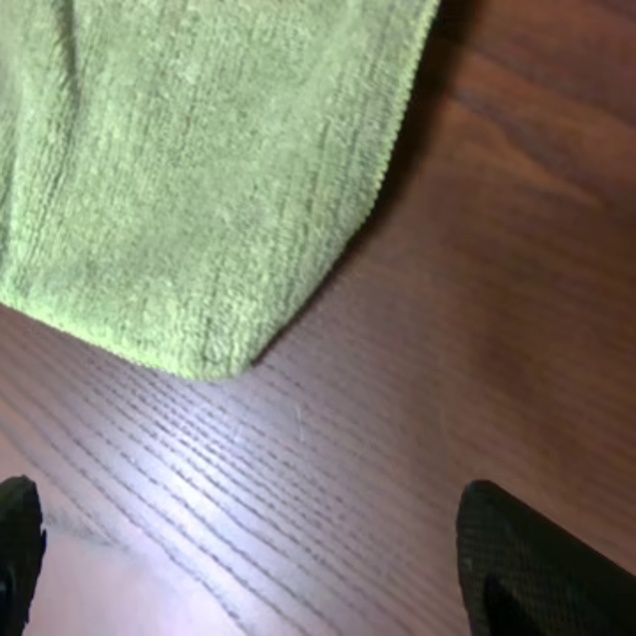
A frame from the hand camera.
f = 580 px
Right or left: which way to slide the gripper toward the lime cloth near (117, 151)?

From what I can see, left.

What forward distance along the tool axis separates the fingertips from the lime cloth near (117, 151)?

Still 15.2cm.

